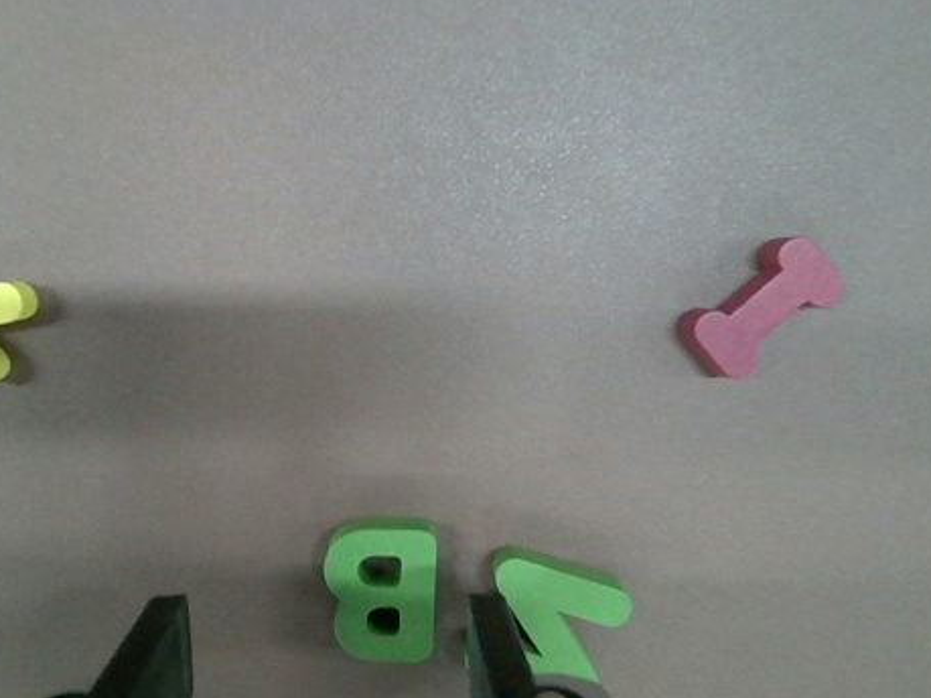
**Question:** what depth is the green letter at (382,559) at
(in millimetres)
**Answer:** Close to 177 mm.

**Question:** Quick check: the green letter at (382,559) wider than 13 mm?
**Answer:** Yep.

